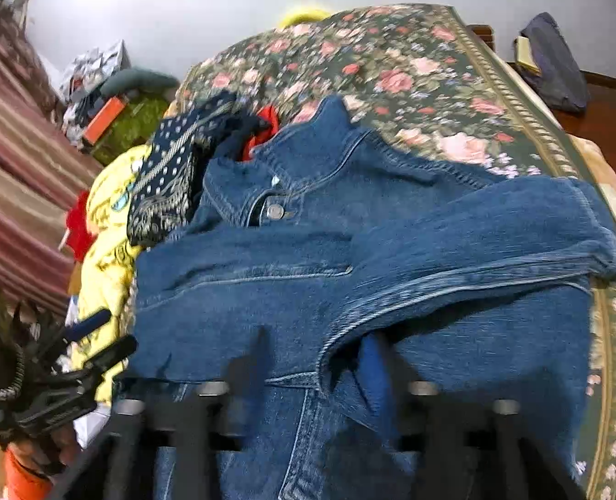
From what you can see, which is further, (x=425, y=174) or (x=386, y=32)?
(x=386, y=32)

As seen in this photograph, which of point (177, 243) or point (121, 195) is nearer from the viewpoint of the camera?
point (177, 243)

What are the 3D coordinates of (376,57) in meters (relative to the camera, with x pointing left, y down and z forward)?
(-0.116, -0.337, 0.399)

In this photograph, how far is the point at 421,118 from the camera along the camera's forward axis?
0.305 metres

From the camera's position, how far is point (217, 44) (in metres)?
1.171

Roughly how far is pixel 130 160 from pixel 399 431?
2.449ft

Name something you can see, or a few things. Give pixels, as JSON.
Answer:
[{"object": "jacket", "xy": [369, 246]}]

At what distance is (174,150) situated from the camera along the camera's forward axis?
40.1cm

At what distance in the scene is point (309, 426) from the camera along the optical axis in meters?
0.161

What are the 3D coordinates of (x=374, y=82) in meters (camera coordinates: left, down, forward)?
(-0.107, -0.276, 0.395)

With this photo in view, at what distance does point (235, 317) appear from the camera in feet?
0.761

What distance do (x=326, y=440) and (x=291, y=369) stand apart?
0.192ft

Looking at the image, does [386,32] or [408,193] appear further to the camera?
[386,32]

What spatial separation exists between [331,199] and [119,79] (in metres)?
1.622

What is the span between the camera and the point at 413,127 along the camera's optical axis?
285mm

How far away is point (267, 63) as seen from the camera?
1.775 feet

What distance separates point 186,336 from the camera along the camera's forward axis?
0.243 meters

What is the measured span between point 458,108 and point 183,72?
5.394 ft
